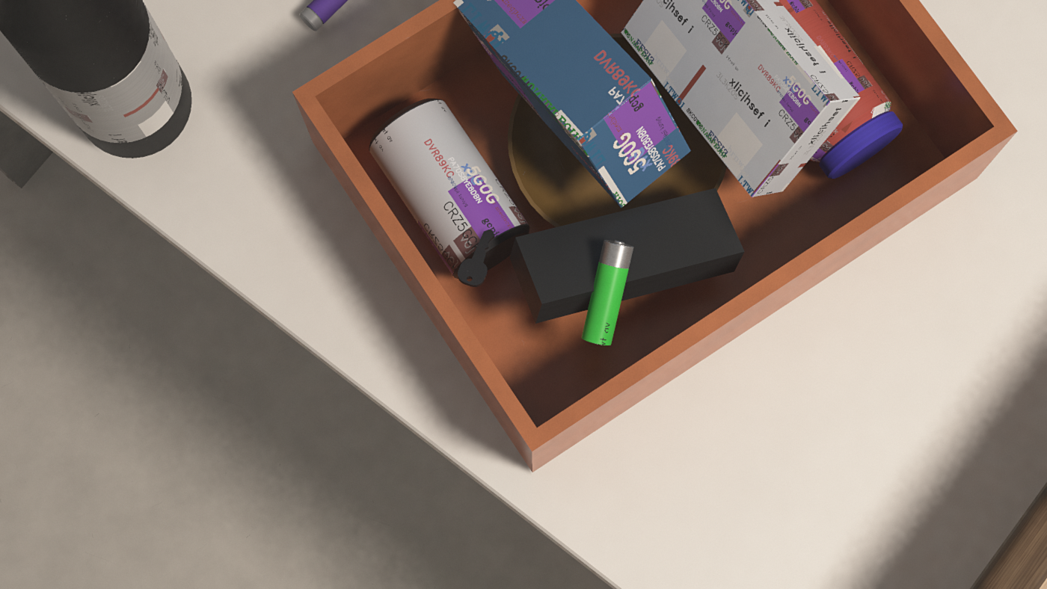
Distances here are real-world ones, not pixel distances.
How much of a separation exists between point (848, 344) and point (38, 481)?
1053 mm

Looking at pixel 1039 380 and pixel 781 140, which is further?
pixel 1039 380

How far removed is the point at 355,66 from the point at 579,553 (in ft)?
1.252

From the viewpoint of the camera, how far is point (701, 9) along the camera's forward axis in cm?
128.8

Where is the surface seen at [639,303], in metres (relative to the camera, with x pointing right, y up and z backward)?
(0.085, -0.007, -1.355)

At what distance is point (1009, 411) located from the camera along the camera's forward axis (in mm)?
1339

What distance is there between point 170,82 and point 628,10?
35.1 centimetres

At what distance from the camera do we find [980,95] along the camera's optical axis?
126.5 cm

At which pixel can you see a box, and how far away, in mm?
[581,89], 1214 mm

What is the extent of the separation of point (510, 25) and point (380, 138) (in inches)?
5.40

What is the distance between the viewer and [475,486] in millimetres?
2034

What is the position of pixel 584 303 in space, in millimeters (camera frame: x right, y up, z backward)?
(42, -6, -1271)

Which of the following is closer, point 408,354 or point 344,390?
point 408,354

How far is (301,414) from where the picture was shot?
2053 millimetres

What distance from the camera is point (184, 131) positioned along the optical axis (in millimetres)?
1389

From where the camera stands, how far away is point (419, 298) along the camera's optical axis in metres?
1.335

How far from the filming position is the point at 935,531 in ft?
4.335

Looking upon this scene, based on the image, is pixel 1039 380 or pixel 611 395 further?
pixel 1039 380
